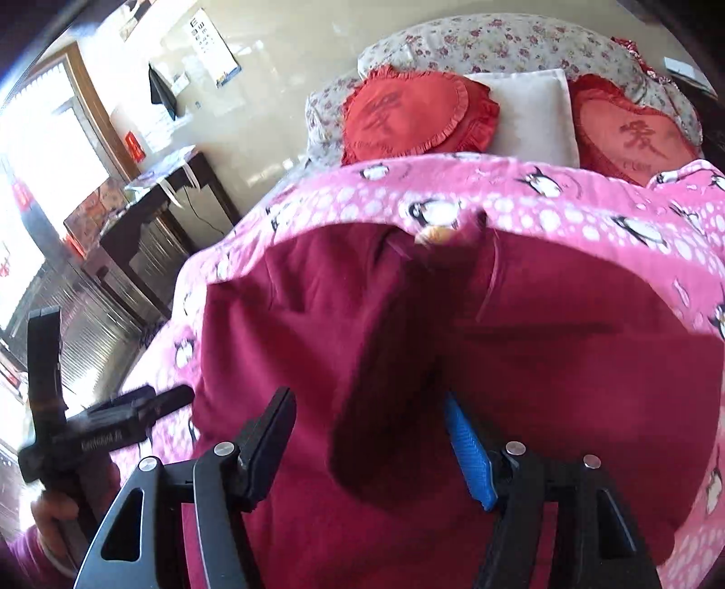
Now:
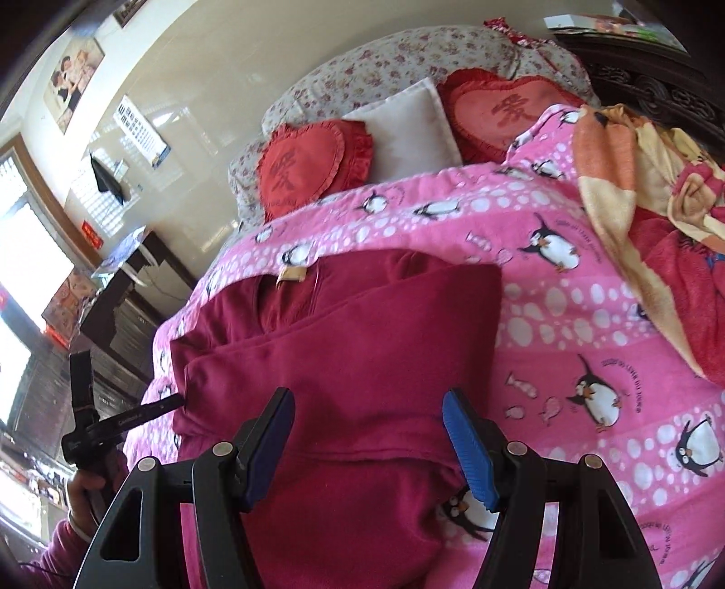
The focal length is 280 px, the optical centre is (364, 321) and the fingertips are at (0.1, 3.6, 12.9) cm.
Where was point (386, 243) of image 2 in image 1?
[588, 248]
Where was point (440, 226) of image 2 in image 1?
[650, 256]
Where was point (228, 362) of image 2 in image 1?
[293, 336]
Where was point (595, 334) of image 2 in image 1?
out of view
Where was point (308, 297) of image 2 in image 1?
[486, 283]
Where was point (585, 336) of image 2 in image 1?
out of view
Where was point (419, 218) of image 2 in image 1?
[625, 232]
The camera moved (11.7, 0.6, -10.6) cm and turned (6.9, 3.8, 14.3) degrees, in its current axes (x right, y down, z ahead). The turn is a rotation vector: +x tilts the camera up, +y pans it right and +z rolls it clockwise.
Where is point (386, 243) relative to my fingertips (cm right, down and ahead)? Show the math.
In image 1: (588, 248)
Lens distortion: too large to triangulate
Depth by eye ≈ 27.5 cm
Right of the camera ≈ 2.2 cm
Down from the camera ≈ -7.9 cm
Offset = (right, down, depth) - fingertips = (2.2, -7.9, 27.5) - (0.1, 3.6, 12.9) = (2.1, -11.5, 14.6) cm
Is that point where the fingertips would close? no
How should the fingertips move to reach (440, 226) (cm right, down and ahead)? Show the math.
In image 1: (650, 256)
Lens distortion: too large to triangulate
Depth by eye ≈ 24.7 cm
Right of the camera ≈ 7.2 cm
Down from the camera ≈ -9.0 cm
Offset = (right, down, depth) - fingertips = (7.2, -9.0, 24.7) - (0.1, 3.6, 12.9) = (7.1, -12.6, 11.8) cm
Is that point where the fingertips would close? no
